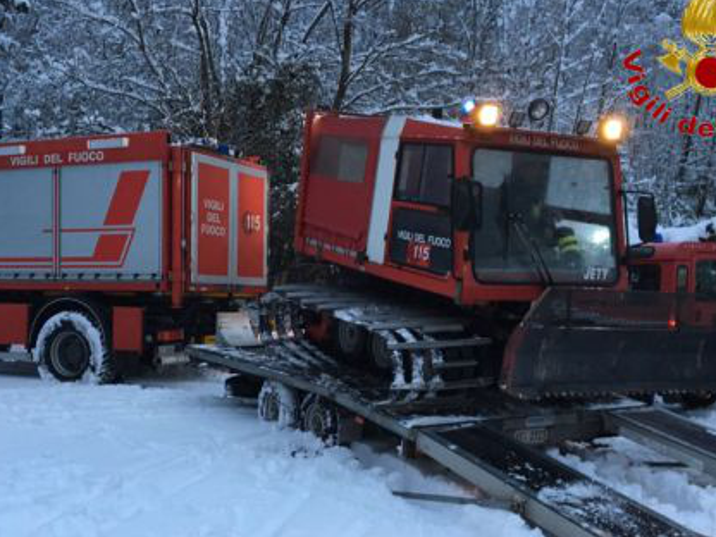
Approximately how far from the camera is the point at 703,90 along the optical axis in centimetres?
2353

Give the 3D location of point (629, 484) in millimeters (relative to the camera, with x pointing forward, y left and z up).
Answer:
(6160, -1960, -1566)

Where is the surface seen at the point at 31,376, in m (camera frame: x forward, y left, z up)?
(11.14, 4.50, -1.49)

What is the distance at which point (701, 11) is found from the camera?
20558 millimetres

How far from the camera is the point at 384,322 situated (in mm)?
6350

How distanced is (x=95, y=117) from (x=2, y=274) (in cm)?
624

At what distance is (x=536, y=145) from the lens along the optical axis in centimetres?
680

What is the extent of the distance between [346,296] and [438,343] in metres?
1.63

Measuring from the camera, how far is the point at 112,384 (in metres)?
10.0

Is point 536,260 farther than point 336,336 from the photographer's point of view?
No

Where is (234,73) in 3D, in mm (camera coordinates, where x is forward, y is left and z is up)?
(16309, 2466, 3915)

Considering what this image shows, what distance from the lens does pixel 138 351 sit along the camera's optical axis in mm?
9921

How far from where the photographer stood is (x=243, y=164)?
10.9m

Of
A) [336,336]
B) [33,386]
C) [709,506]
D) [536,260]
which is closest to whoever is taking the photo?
[709,506]

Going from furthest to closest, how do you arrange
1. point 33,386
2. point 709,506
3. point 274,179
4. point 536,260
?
point 274,179 > point 33,386 > point 536,260 > point 709,506

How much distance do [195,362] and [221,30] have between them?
338 inches

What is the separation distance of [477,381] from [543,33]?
48.2ft

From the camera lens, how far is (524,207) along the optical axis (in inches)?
265

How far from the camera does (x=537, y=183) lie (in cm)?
682

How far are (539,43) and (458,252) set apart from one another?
1423cm

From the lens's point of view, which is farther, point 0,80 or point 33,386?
point 0,80

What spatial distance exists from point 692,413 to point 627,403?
3.45 metres
